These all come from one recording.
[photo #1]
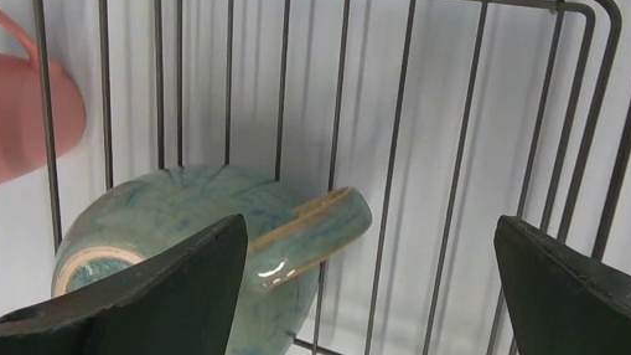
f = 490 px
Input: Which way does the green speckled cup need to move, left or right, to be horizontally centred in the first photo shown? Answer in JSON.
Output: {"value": "right"}
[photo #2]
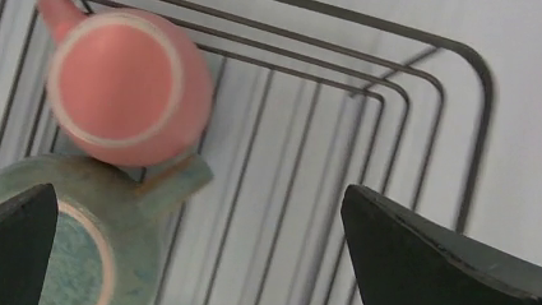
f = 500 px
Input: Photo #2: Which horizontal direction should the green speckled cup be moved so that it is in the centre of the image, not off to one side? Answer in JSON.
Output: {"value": "right"}
